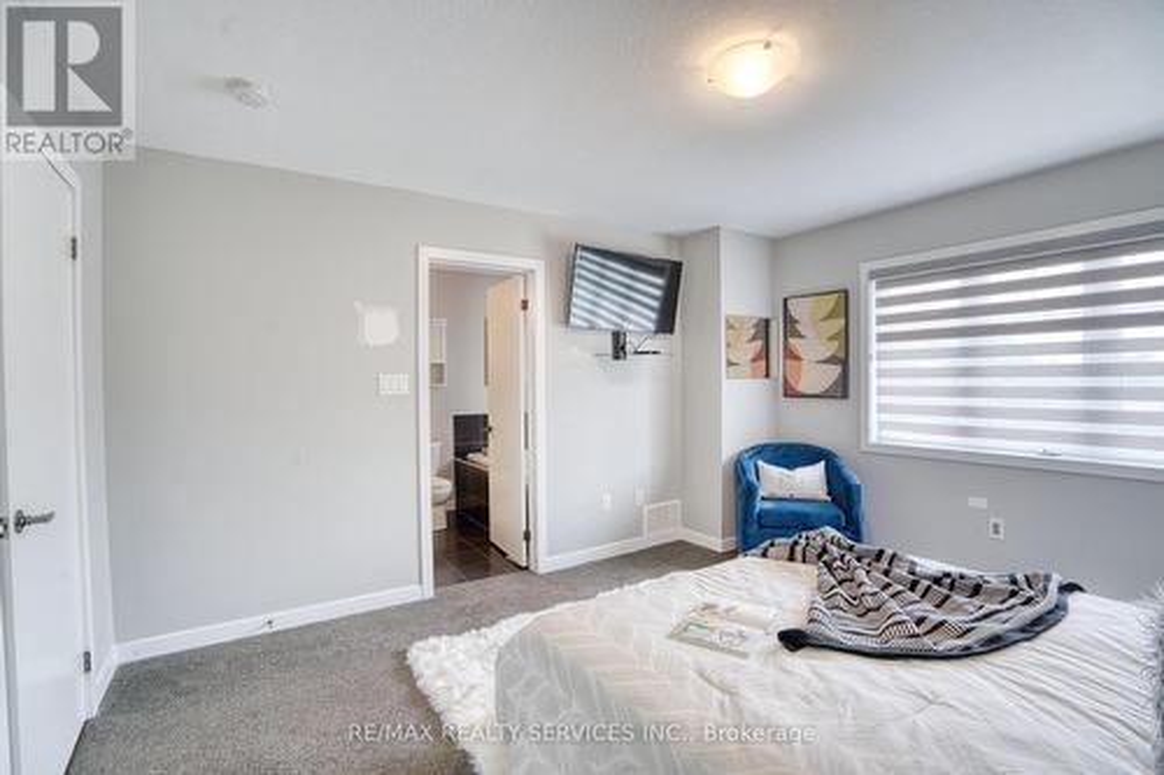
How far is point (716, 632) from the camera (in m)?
1.496
